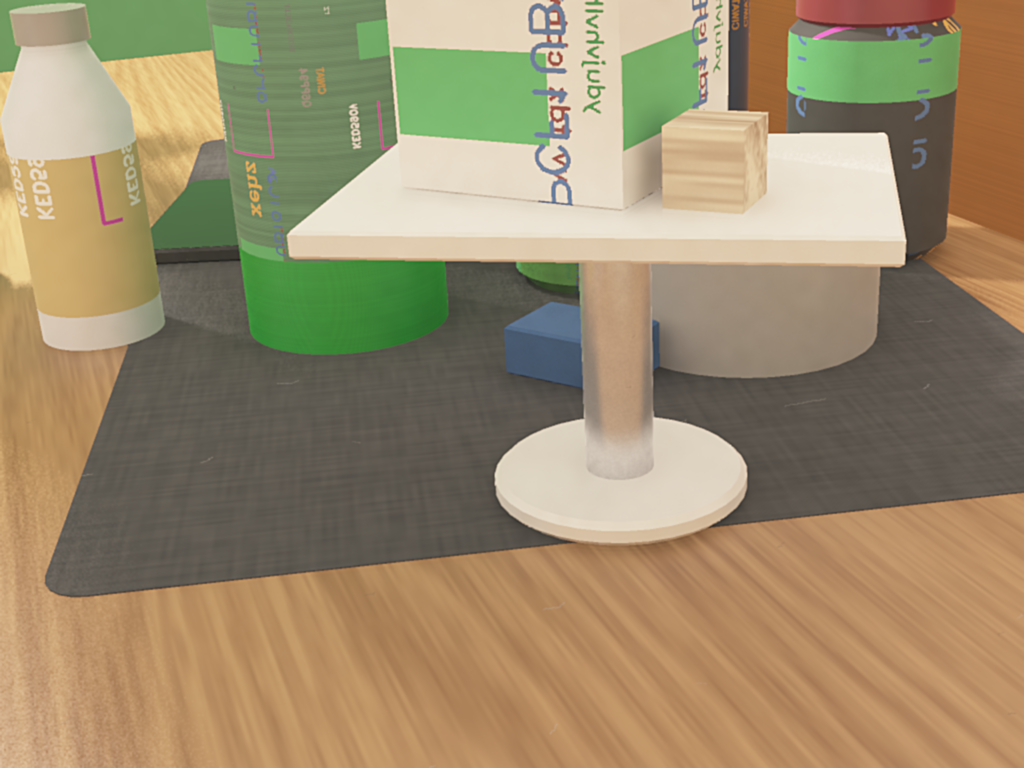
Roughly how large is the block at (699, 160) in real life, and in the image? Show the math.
True span ≈ 2.9 cm
Edge pixels: (662, 160), (766, 162)
Span in the image = √((766 - 662)² + (162 - 160)²) = 104 px
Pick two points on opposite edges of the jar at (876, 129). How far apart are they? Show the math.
True span ≈ 7.4 cm
Edge pixels: (787, 127), (953, 131)
Span in the image = √((953 - 787)² + (131 - 127)²) = 166 px
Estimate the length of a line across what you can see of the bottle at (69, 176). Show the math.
True span ≈ 5.2 cm
Edge pixels: (13, 187), (139, 163)
Span in the image = √((139 - 13)² + (187 - 163)²) = 128 px
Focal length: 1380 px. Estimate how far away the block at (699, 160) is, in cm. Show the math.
Depth = focal length × true span / span in the image = 1380 × 2.9 / 104 = 38.5 cm
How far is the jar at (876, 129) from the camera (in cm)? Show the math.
Depth = focal length × true span / span in the image = 1380 × 7.4 / 166 = 61.5 cm
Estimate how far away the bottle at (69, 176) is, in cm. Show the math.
Depth = focal length × true span / span in the image = 1380 × 5.2 / 128 = 56.1 cm
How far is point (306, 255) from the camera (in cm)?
37.4
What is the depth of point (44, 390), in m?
0.553
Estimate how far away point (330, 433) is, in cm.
49.8
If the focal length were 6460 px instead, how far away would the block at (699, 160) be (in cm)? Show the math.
Depth = focal length × true span / span in the image = 6460 × 2.9 / 104 = 180.1 cm
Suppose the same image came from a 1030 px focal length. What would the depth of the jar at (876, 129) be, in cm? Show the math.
Depth = focal length × true span / span in the image = 1030 × 7.4 / 166 = 45.9 cm
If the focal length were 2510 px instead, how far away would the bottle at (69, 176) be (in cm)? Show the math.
Depth = focal length × true span / span in the image = 2510 × 5.2 / 128 = 102.0 cm
